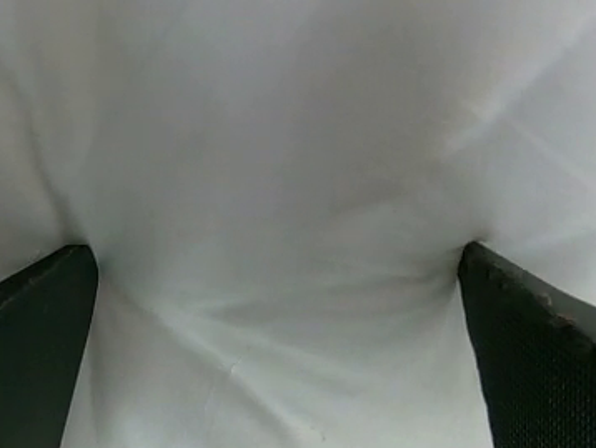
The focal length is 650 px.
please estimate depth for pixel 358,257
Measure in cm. About 15.0 cm
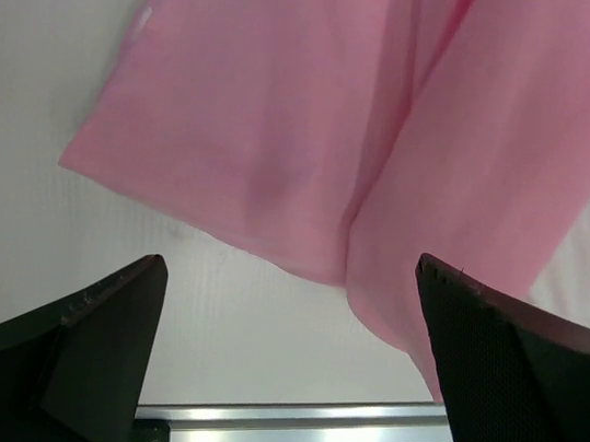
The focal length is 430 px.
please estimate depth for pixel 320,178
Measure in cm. About 29.8 cm
